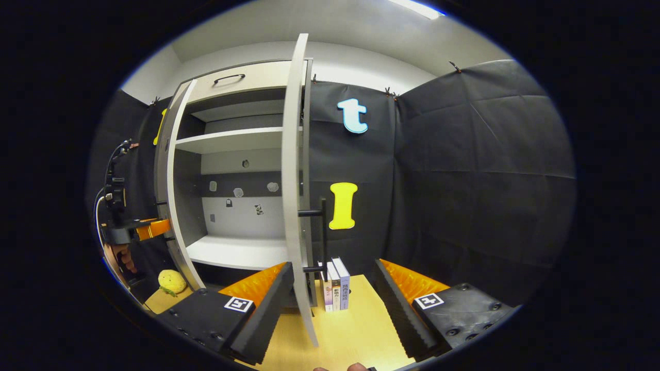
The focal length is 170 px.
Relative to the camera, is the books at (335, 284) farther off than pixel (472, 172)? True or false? False.
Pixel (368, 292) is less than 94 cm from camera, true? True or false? True.
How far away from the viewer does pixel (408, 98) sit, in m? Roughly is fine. 0.70
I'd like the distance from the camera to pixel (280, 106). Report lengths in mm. 464
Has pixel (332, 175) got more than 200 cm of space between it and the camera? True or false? False.
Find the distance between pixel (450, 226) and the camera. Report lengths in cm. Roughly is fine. 51
